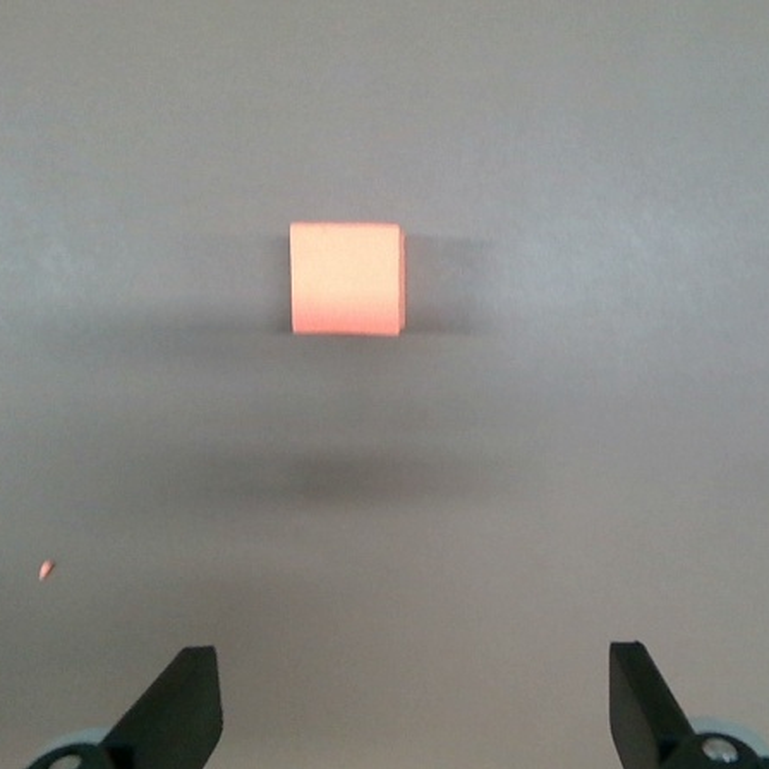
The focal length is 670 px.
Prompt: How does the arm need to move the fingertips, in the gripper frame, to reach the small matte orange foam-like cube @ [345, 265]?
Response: Should be 4.9 cm to the left, 11.8 cm up and 21.5 cm forward.

